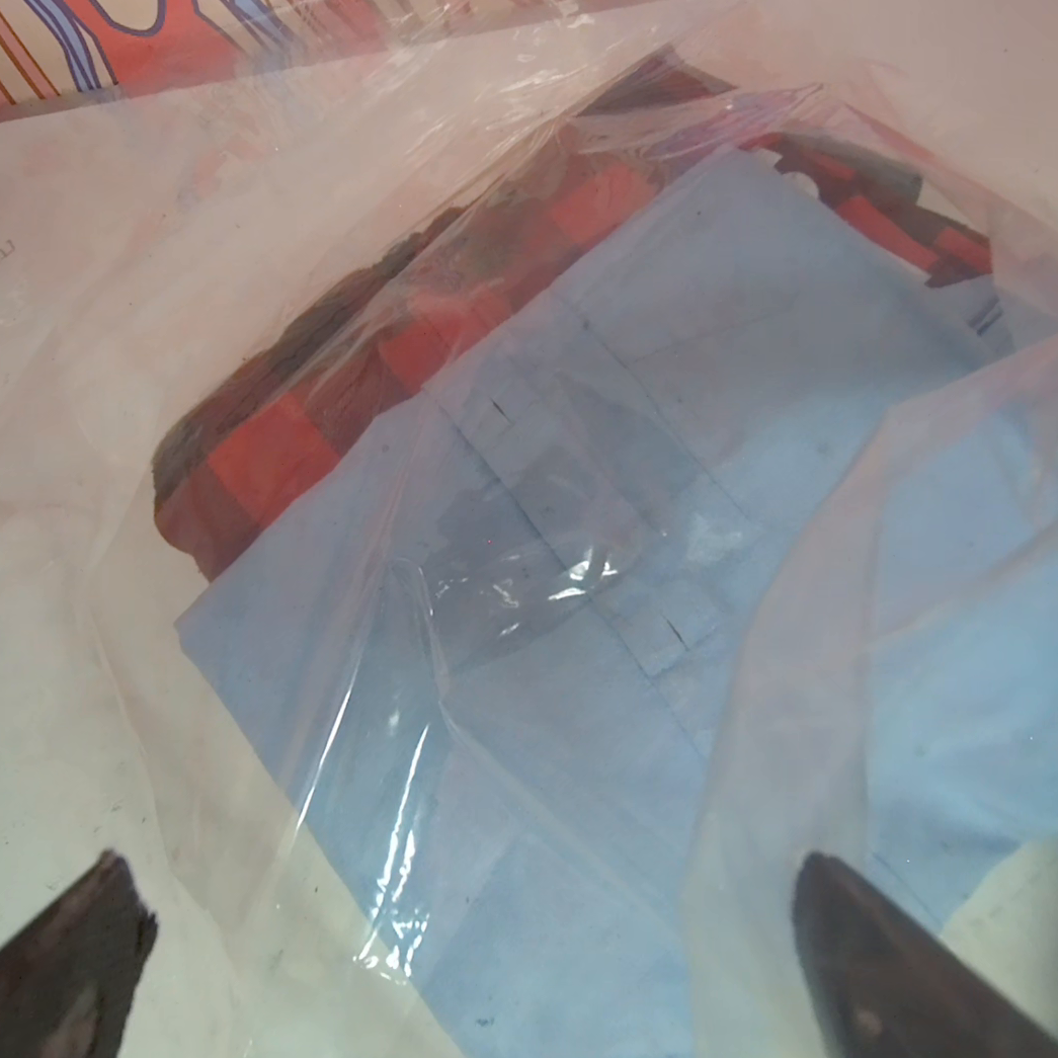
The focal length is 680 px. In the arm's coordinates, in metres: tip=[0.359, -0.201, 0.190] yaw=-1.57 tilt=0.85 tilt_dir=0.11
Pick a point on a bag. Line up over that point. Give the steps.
Bag: pixel (537, 590)
Where the gripper would land: (514, 843)
Error right in the image ≈ 0.011 m
Error up in the image ≈ 0.071 m
Image right, in the arm's axes = (cos(yaw), sin(yaw)) = (cos(-1.57), sin(-1.57)) = (0.001, -1.000)
Image up, in the arm's axes = (-sin(yaw), cos(yaw)) = (1.000, 0.001)
Move = error right × image right + error up × image up = 0.011 × (0.001, -1.000) + 0.071 × (1.000, 0.001) = (0.071, -0.011) m
New position = tip + move = (0.359, -0.201) + (0.071, -0.011) = (0.430, -0.212) m
Length of the move = √(0.071² + (-0.011)²) = 0.072 m
Already lined up (within 0.02 m)? 0.072 ≥ 0.02, so no
